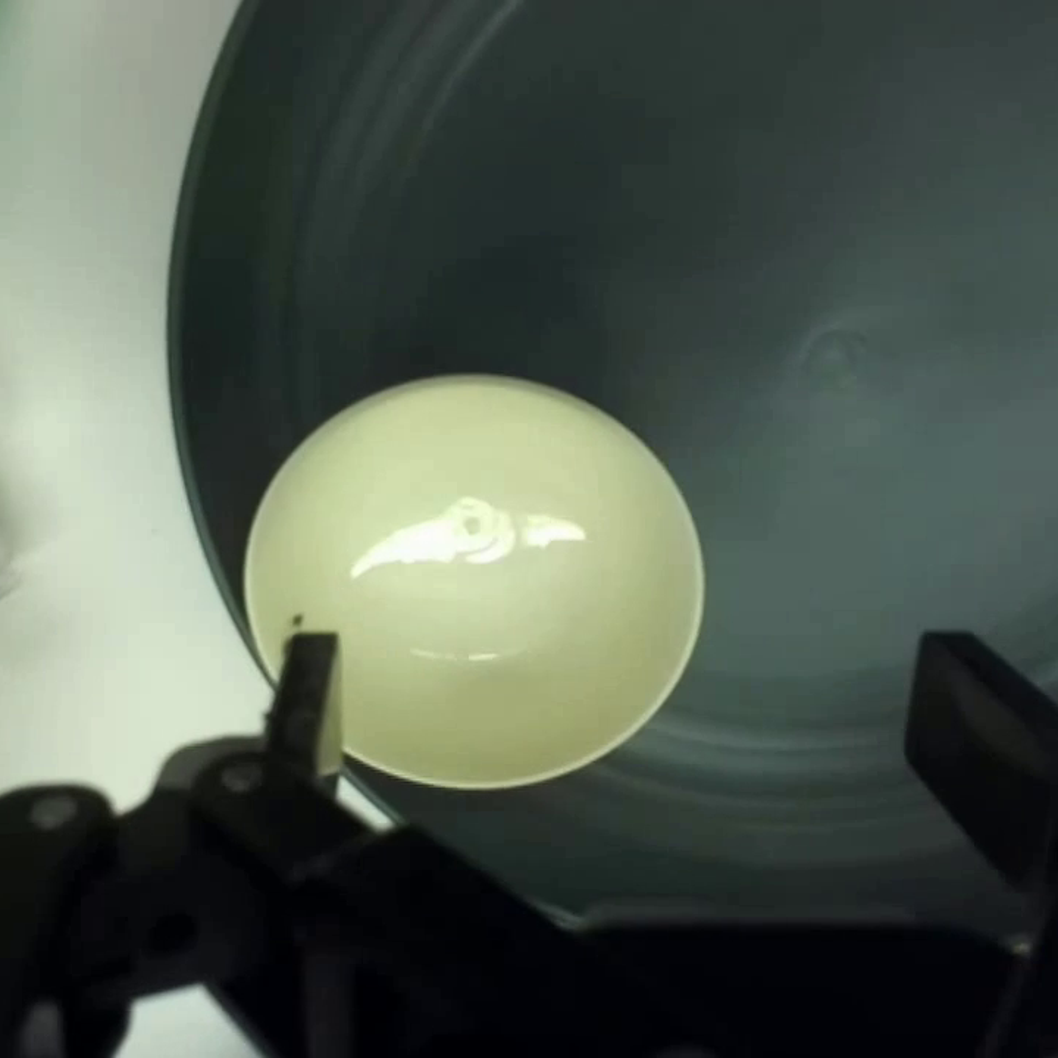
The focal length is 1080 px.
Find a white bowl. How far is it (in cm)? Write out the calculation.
Pixel: (478, 572)
Opposite edges: (322, 424), (632, 735)
Size in pixels = sqrt((632 - 322)^2 + (735 - 424)^2) = 439 px
Physical size ≈ 7.8 cm
Distance from the camera = focal length * physical size / size in pixels = 1080 * 7.8 / 439 = 19.2 cm
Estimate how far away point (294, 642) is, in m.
0.150
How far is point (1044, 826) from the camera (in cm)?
12.8
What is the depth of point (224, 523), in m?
0.226
